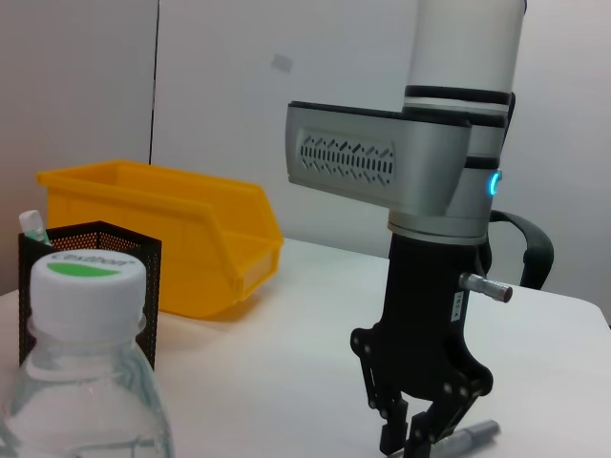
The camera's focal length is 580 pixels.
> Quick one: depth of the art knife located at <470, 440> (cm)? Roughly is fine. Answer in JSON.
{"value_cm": 40}
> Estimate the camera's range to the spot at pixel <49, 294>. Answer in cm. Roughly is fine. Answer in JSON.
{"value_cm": 16}
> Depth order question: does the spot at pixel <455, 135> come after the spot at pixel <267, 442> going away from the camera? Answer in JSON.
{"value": false}
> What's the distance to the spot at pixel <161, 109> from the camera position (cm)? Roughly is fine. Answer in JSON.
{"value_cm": 91}
